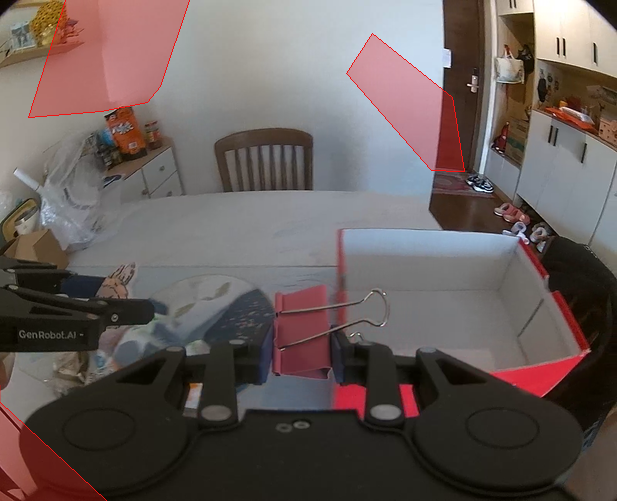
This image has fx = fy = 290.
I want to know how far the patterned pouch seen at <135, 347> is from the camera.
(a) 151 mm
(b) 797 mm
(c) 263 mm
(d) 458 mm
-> c
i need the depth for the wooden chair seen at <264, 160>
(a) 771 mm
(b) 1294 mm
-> b
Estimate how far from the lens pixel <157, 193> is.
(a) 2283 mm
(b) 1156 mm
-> b
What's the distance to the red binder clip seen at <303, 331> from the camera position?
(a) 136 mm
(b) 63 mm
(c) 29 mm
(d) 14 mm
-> a
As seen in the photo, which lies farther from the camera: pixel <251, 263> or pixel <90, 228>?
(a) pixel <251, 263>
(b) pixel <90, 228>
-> b
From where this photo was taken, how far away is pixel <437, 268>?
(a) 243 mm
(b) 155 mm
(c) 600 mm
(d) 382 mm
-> d
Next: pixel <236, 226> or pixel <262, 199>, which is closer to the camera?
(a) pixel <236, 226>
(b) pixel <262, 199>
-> a
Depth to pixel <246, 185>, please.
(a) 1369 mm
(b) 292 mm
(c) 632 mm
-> a
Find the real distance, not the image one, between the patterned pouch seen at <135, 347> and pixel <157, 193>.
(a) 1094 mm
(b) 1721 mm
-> a
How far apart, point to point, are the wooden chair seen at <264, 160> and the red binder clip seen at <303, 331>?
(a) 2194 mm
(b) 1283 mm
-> b
